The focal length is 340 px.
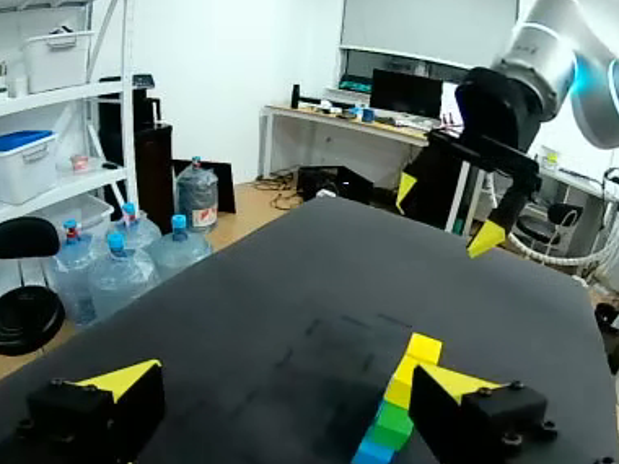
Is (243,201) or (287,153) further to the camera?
(287,153)

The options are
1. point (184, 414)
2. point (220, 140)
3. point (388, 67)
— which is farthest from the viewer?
point (388, 67)

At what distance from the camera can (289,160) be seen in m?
3.268

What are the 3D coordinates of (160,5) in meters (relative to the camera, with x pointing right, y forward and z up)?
(-0.871, 1.600, 1.386)

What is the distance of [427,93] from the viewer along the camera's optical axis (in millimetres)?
2555

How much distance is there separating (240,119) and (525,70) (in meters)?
2.499

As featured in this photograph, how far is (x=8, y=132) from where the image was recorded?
3.674ft

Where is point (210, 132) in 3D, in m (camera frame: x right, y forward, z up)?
(-0.709, 2.354, 0.729)

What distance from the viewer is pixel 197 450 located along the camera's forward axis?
0.247 metres

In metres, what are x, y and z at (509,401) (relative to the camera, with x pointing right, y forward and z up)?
(0.050, 0.067, -0.041)

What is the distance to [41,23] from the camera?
41.01 inches

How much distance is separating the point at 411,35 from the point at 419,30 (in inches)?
3.61

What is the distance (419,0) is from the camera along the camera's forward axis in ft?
7.825

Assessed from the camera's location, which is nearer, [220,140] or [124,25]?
[124,25]

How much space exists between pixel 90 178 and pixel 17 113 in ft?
1.917

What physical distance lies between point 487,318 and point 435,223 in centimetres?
207.2

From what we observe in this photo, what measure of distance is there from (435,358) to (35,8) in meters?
1.967

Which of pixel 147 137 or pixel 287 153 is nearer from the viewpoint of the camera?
pixel 147 137

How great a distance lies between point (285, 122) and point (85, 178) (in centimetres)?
205.5

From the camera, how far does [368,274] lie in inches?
21.55

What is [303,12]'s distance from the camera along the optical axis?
2.564 meters

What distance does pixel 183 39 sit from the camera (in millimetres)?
1841

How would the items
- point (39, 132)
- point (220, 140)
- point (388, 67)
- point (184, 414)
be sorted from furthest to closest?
point (388, 67), point (220, 140), point (39, 132), point (184, 414)
